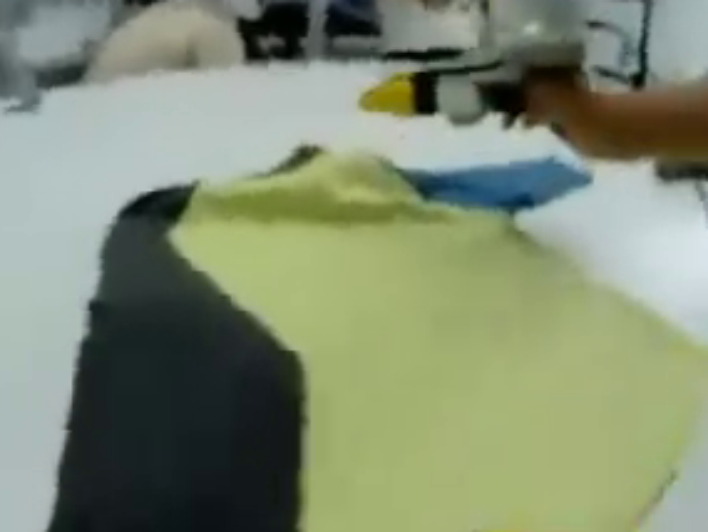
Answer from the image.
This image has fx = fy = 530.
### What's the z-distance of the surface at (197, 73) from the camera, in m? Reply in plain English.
The surface at (197, 73) appears at a camera distance of 1.111 m.

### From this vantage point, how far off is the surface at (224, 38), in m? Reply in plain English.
In this image, the depth of the surface at (224, 38) is roughly 1.511 m.

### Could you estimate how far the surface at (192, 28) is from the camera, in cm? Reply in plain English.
In this image, the depth of the surface at (192, 28) is roughly 146.0 cm.

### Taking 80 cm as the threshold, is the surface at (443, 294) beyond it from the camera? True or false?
False

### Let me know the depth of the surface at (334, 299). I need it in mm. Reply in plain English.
The estimated depth of the surface at (334, 299) from the camera is 337 mm.

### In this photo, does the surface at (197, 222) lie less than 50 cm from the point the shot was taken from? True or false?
True

